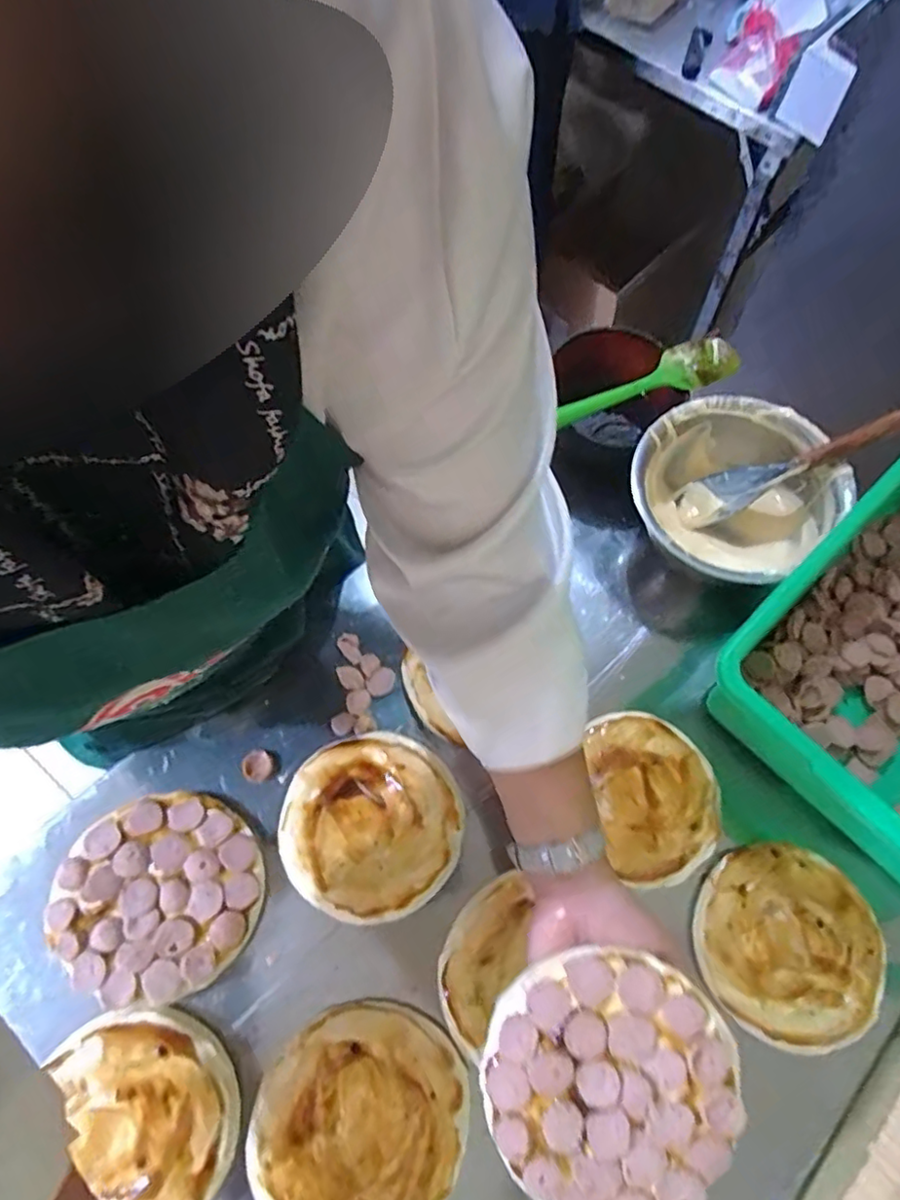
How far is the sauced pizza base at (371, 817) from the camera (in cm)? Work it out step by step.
Opposite edges: (373, 732), (373, 926)
Actual size ≈ 16.0 cm
Size in the image = 926 - 732 = 194 px
Focal length ≈ 600 px
Distance = focal length × actual size / size in the image = 600 × 16.0 / 194 = 49.5 cm
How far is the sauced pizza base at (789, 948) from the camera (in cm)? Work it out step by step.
Opposite edges: (790, 844), (790, 1052)
Actual size ≈ 16.5 cm
Size in the image = 1052 - 844 = 208 px
Distance = focal length × actual size / size in the image = 600 × 16.5 / 208 = 47.6 cm
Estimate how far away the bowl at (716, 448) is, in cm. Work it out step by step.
Opposite edges: (630, 491), (857, 491)
Actual size ≈ 21.9 cm
Size in the image = 857 - 630 = 227 px
Distance = focal length × actual size / size in the image = 600 × 21.9 / 227 = 57.9 cm
